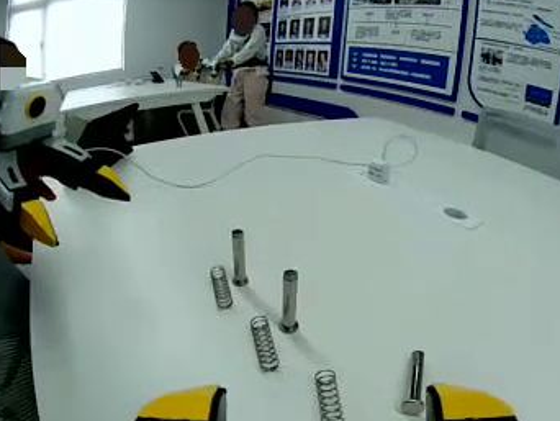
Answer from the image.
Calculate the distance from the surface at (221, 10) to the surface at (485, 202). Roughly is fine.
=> 500 cm
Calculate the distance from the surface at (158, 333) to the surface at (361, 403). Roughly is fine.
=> 18 cm
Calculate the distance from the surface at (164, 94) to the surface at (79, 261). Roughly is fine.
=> 200 cm
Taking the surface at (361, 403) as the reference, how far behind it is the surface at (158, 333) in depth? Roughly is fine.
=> 6 cm
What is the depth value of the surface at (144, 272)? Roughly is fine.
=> 36 cm
